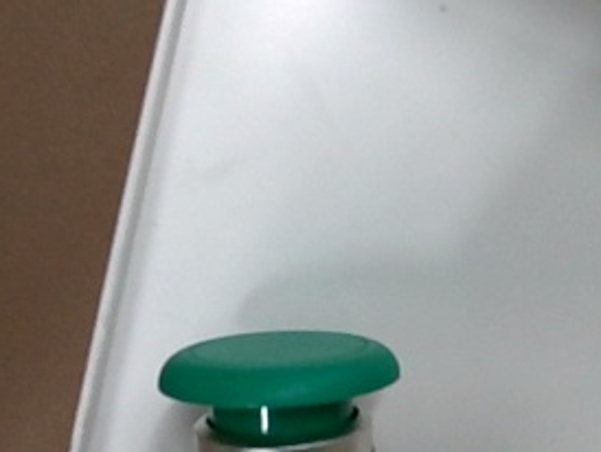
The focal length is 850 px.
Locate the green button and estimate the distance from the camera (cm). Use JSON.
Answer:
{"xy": [277, 374], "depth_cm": 12.7}

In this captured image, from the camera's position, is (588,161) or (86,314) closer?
(588,161)

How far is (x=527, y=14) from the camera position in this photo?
172 mm

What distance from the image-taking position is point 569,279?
173 mm

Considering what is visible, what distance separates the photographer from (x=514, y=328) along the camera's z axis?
0.566 feet

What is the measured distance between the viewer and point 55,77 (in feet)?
0.808

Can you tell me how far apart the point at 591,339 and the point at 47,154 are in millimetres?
158

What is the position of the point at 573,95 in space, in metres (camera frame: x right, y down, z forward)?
(0.056, -0.027, 0.172)

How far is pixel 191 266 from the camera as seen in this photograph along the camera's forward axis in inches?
6.65

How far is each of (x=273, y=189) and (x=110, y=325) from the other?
0.042m

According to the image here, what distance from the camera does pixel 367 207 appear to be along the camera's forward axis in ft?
0.561

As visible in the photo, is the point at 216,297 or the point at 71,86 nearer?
the point at 216,297

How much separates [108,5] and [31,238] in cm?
6.9

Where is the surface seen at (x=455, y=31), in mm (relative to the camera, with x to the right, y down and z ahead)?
(31, -39, 172)

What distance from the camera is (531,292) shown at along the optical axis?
17.3 centimetres

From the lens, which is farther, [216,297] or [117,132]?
[117,132]

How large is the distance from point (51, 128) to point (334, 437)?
0.153 meters

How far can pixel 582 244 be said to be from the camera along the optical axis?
173mm
